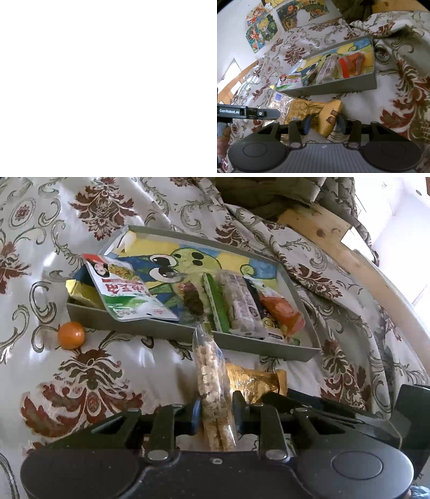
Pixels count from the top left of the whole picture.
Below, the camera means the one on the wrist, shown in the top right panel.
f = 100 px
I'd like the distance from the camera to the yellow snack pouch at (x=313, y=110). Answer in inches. I'd say 6.1 inches.
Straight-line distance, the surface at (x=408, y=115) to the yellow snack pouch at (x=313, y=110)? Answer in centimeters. 14.5 centimeters
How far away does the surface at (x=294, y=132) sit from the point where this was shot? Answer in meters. Looks like 0.070 meters.
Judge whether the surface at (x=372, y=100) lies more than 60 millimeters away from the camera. yep
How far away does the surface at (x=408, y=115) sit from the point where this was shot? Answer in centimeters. It's roughly 9.6 centimeters from the lens.
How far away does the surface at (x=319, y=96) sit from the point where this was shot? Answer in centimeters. Roughly 22.5 centimeters.
